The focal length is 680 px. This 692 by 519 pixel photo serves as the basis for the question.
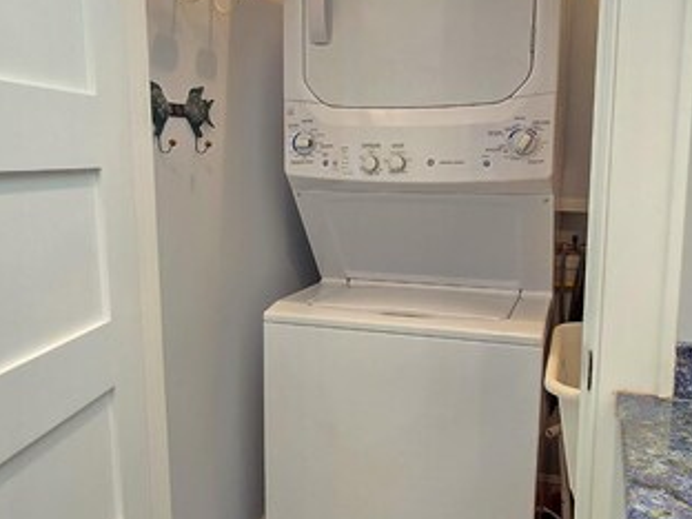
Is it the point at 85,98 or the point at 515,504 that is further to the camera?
the point at 515,504

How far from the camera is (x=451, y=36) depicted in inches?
67.0

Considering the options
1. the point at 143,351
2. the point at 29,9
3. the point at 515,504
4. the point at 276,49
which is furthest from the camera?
the point at 276,49

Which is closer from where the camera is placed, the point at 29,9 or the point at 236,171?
the point at 29,9

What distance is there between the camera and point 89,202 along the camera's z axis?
1.06 metres

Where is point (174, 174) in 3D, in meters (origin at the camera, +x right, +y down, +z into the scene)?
(-0.41, -0.20, 1.62)

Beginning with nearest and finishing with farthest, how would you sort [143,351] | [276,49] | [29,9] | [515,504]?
1. [29,9]
2. [143,351]
3. [515,504]
4. [276,49]

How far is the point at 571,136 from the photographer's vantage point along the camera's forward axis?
87.4 inches

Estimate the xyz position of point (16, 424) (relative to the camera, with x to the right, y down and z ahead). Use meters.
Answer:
(-0.44, 0.22, 0.90)

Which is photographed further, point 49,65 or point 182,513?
point 182,513

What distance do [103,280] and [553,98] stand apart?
3.67 feet

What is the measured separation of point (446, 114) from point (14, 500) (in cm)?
127

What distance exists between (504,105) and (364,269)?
672mm

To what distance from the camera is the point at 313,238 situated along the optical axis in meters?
2.09

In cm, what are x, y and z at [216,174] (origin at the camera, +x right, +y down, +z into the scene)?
(-35, -23, 181)

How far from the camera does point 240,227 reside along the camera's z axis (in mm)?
1960

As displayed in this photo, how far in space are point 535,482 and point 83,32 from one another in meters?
1.37

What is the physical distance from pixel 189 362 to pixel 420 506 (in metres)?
0.70

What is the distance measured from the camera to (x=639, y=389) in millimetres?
1049

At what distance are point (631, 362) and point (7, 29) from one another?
991mm

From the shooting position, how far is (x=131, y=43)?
1.19 m

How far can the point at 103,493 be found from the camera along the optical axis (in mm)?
1126

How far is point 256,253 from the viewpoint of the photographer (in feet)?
6.74
